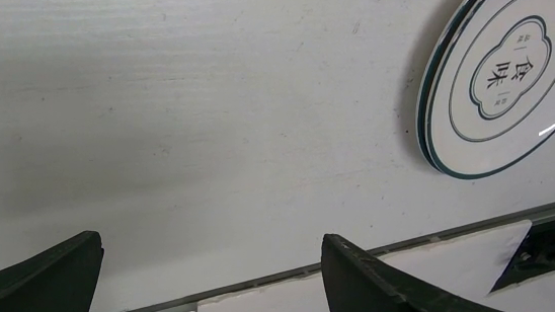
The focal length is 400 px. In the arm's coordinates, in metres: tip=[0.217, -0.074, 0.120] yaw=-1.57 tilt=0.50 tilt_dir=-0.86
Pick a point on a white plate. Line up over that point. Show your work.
White plate: at (486, 112)
Where the gripper would land: (145, 134)
Gap right in the image ≈ 0.280 m
Gap up in the image ≈ -0.023 m (measured in the arm's xy plane; from this camera angle, the point appears above the landing spot)
Image right, in the arm's axes = (cos(yaw), sin(yaw)) = (cos(-1.57), sin(-1.57)) = (0.001, -1.000)
Image up, in the arm's axes = (-sin(yaw), cos(yaw)) = (1.000, 0.001)
Move = gap right · image right + gap up · image up = 0.280 · (0.001, -1.000) + (-0.023) · (1.000, 0.001) = (-0.023, -0.280) m
Goal = tip + move = (0.217, -0.074) + (-0.023, -0.280) = (0.194, -0.354) m
Length of the move = √((-0.023)² + (-0.280)²) = 0.281 m
Lined up before the move (within 0.02 m)? 0.281 ≥ 0.02, so no
